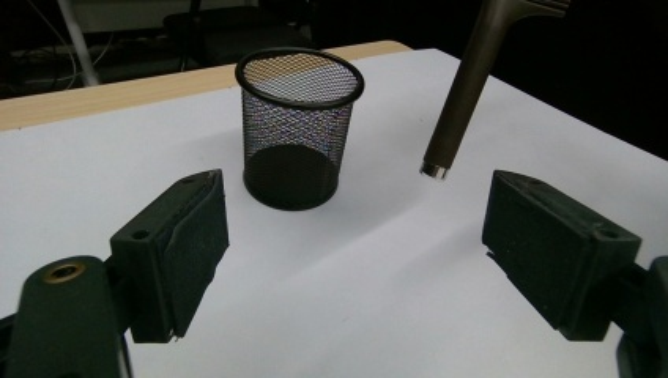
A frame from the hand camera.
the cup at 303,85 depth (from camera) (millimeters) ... 278
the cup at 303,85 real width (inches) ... 3
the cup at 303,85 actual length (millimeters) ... 125
